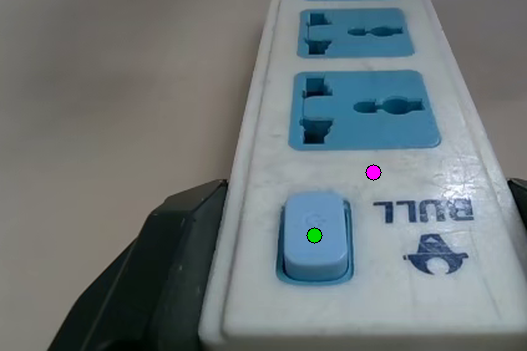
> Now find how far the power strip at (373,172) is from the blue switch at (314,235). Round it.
about 2cm
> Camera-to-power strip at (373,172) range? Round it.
about 10cm
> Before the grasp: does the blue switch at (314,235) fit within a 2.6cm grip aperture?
yes
